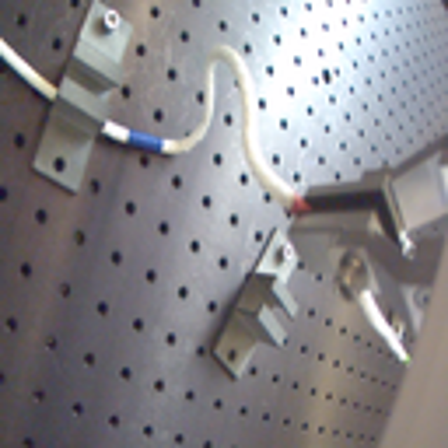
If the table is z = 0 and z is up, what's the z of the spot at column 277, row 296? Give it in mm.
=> 28 millimetres.
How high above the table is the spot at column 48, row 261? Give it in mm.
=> 0 millimetres.
